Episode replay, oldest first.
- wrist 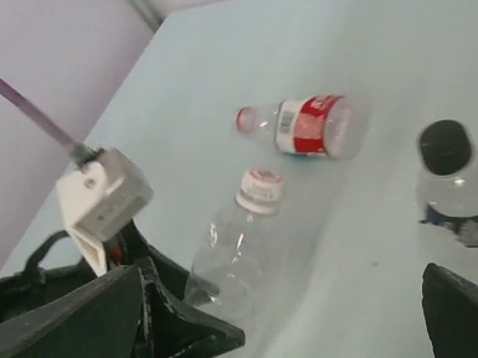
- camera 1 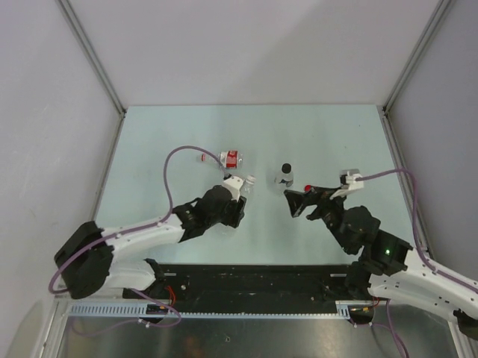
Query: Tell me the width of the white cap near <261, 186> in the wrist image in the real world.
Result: Roughly 3 centimetres.
